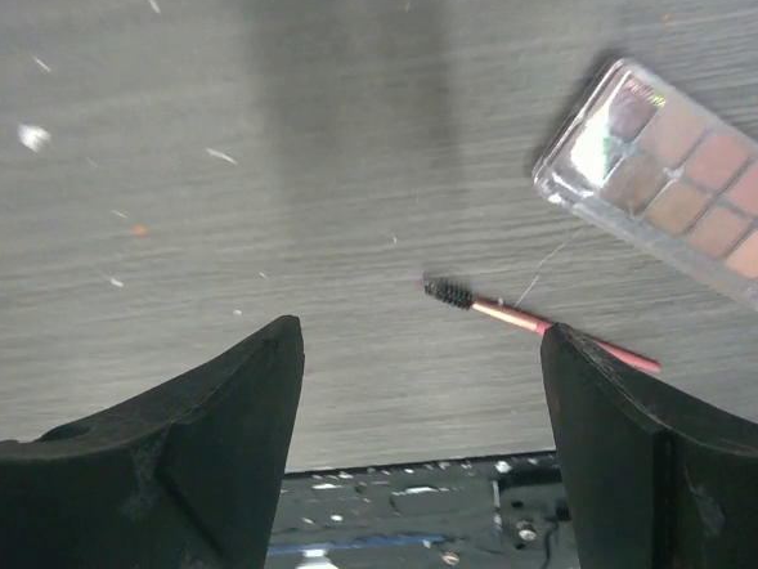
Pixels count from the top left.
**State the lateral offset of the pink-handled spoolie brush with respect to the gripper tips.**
1.3 cm right

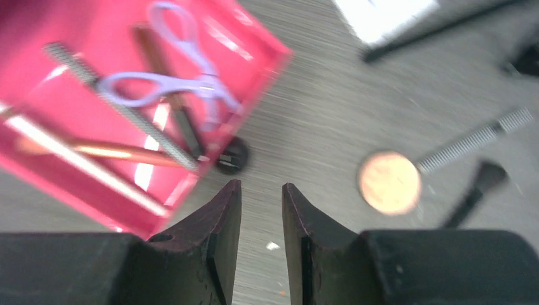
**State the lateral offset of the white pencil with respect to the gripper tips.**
15.7 cm left

